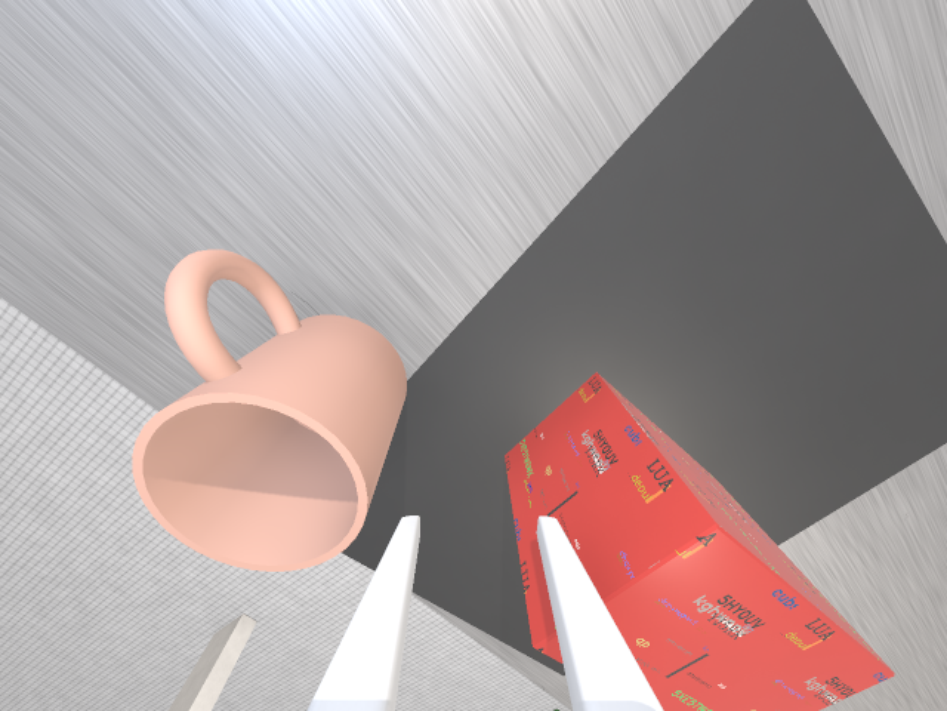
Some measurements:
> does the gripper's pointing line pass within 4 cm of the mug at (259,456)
Nope
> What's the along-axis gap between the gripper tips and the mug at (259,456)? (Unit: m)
0.037 m
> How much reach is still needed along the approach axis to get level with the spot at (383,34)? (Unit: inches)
2.9 in
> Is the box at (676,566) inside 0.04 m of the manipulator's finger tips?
Nope
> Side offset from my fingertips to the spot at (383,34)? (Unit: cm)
Left: 3.4 cm
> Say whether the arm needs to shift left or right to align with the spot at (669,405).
Right
